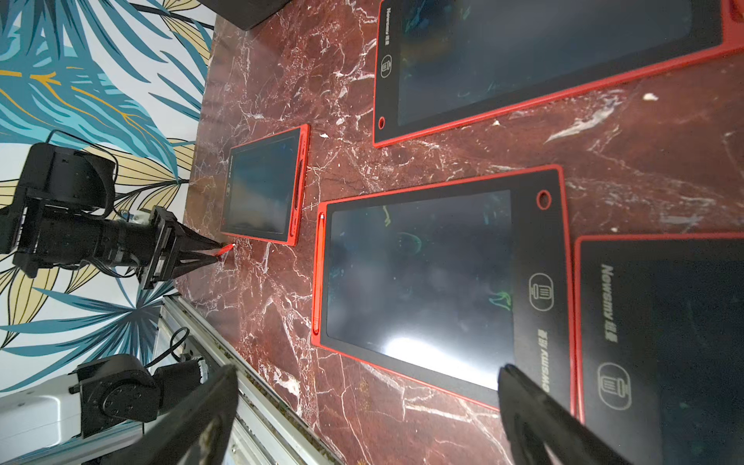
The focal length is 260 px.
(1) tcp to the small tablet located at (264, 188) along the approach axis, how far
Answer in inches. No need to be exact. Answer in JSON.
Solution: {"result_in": 12}
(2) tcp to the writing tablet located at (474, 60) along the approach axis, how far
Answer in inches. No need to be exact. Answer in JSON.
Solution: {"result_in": 7}
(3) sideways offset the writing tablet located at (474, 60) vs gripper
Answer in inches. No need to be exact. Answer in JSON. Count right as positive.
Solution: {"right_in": 3}
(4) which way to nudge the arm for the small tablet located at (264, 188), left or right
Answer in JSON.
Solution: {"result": "left"}
